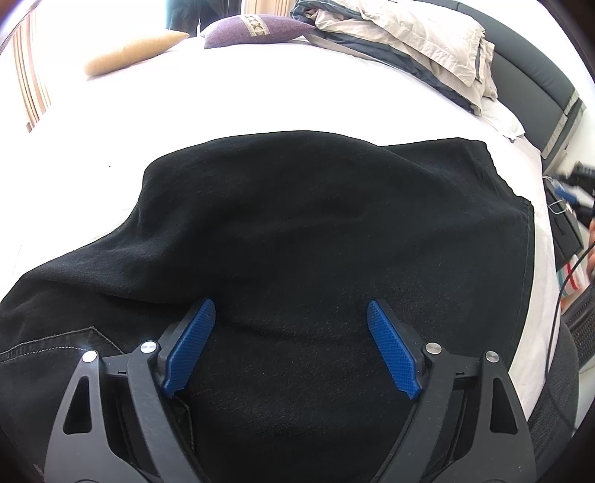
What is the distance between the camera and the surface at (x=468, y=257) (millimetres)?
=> 156 millimetres
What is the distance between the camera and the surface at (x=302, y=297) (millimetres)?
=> 125 millimetres
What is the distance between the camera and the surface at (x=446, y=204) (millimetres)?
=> 179 millimetres
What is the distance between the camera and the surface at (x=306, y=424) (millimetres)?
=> 87 millimetres
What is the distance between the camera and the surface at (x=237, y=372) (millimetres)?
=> 102 millimetres
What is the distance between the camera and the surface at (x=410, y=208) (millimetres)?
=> 167 millimetres
